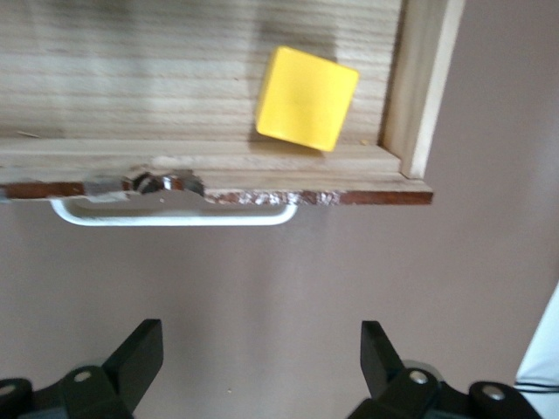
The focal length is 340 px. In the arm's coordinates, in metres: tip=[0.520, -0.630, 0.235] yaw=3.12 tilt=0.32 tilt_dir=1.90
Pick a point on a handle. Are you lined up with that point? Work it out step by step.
Handle: pixel (260, 216)
Going straight down, the gripper lands at: (248, 188)
Gap right in the picture ≈ 0.007 m
Gap up in the picture ≈ 0.025 m (as if seen from straight overhead; perspective puts the point's pixel below the landing spot)
Picture right, in the arm's axes = (cos(yaw), sin(yaw)) = (cos(3.12), sin(3.12)) = (-1.000, 0.022)
Picture up, in the arm's axes = (-sin(yaw), cos(yaw)) = (-0.022, -1.000)
Move = gap right × picture right + gap up × picture up = 0.007 × (-1.000, 0.022) + 0.025 × (-0.022, -1.000) = (-0.008, -0.025) m
New position = tip + move = (0.520, -0.630) + (-0.008, -0.025) = (0.512, -0.655) m
Length of the move = √((-0.008)² + (-0.025)²) = 0.026 m
Lined up (within 0.02 m)? 0.026 ≥ 0.02, so no
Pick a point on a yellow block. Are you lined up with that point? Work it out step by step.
Yellow block: pixel (307, 91)
Going straight down, the gripper lands at: (248, 188)
Gap right in the picture ≈ 0.037 m
Gap up in the picture ≈ 0.111 m
Picture right, in the arm's axes = (cos(yaw), sin(yaw)) = (cos(3.12), sin(3.12)) = (-1.000, 0.022)
Picture up, in the arm's axes = (-sin(yaw), cos(yaw)) = (-0.022, -1.000)
Move = gap right × picture right + gap up × picture up = 0.037 × (-1.000, 0.022) + 0.111 × (-0.022, -1.000) = (-0.039, -0.110) m
New position = tip + move = (0.520, -0.630) + (-0.039, -0.110) = (0.481, -0.740) m
Length of the move = √((-0.039)² + (-0.110)²) = 0.117 m
Lined up (within 0.02 m)? 0.117 ≥ 0.02, so no
